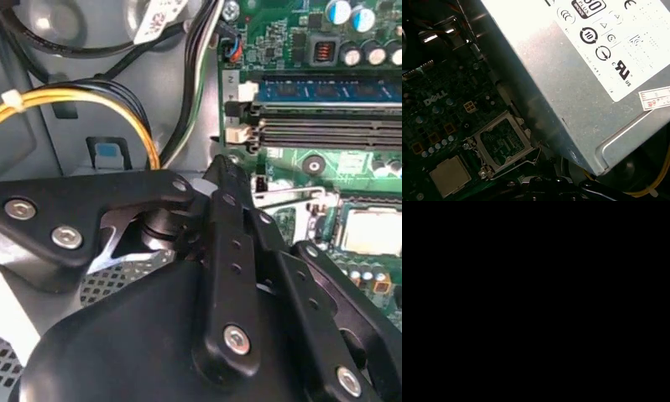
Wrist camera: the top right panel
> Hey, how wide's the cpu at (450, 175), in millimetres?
33 mm
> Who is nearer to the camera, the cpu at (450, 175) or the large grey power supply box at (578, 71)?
The large grey power supply box
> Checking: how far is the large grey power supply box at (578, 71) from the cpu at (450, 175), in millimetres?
174 mm
